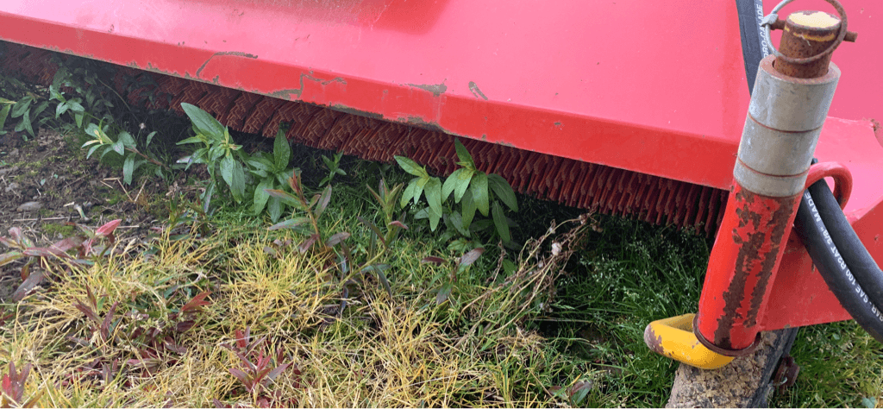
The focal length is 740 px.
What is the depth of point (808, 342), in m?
0.84
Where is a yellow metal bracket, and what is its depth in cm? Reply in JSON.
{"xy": [682, 342], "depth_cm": 67.5}
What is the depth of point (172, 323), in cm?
83.6
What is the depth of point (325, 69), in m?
0.81
